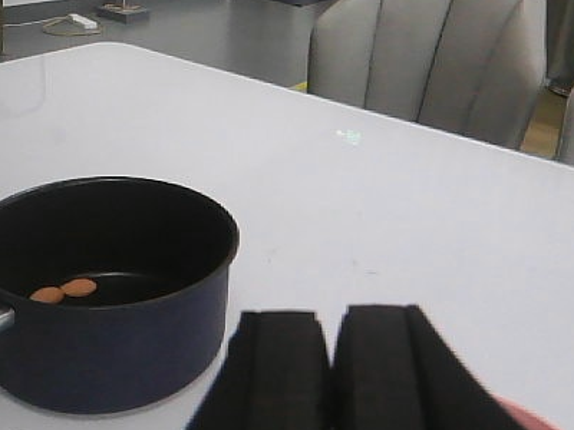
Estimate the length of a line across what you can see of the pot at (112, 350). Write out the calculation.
Actual span ≈ 15.7 cm
Edge pixels: (28, 401), (64, 182)
Apparent span = √((64 - 28)² + (401 - 182)²) = 222 px
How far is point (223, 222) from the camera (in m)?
0.51
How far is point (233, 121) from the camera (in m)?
0.92
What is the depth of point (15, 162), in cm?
74.2
